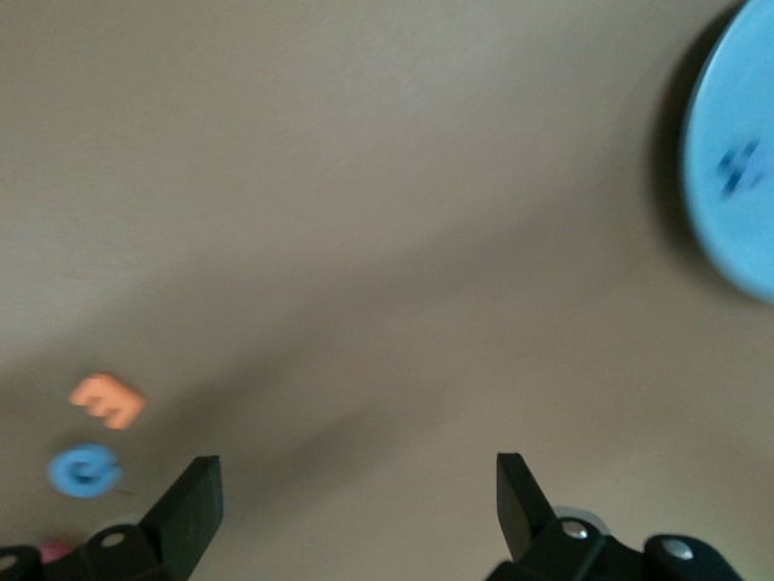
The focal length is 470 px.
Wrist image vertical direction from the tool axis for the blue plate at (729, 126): up
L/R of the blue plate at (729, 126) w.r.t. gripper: right
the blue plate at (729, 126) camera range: 275 mm
